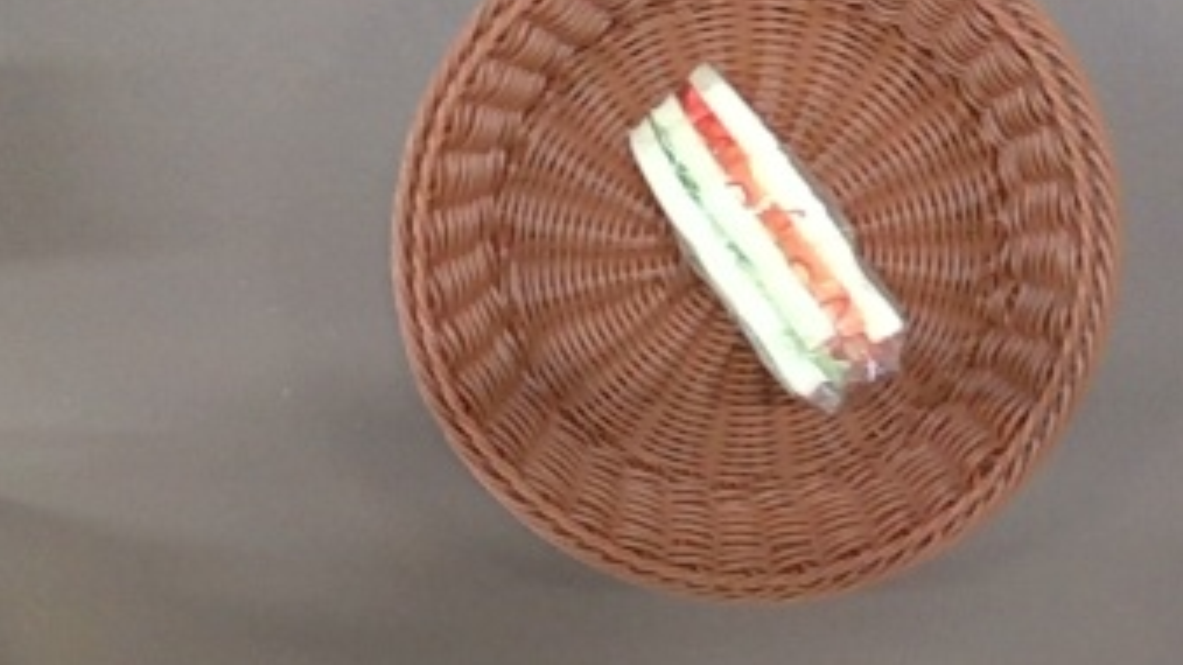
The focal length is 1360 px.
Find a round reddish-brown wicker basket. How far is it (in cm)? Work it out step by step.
Position in the image: (540, 358)
Edges: (393, 239), (1118, 239)
Size in pixels = 1118 - 393 = 725 px
True size ~ 29.1 cm
Depth = focal length * true size / size in pixels = 1360 * 29.1 / 725 = 54.6 cm
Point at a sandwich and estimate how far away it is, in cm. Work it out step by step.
Position in the image: (764, 236)
Edges: (706, 279), (821, 200)
Size in pixels = sqrt((821 - 706)**2 + (279 - 200)**2) = 140 px
True size ~ 5.2 cm
Depth = focal length * true size / size in pixels = 1360 * 5.2 / 140 = 50.5 cm
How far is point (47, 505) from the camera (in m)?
0.638
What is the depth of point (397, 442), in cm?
62.6
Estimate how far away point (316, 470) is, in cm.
63.0
